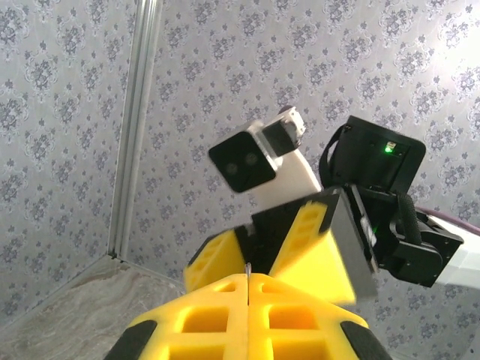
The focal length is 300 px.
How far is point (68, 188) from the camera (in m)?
0.642
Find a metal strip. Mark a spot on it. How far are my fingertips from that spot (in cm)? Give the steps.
Where the fingertips would meet: at (247, 291), depth ≈ 9.3 cm
Metal strip: at (148, 11), depth ≈ 67.3 cm
Forward = object depth − fingertip depth = 67.3 − 9.3 = 58.0 cm
Right of the fingertips ≈ -22.0 cm
Down from the fingertips ≈ -42.5 cm
Straight-line distance = √(forward² + right² + down²) = √(58.0² + (-22.0)² + (-42.5)²) = 75.2 cm
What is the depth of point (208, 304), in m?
0.072
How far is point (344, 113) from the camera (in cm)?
65.3
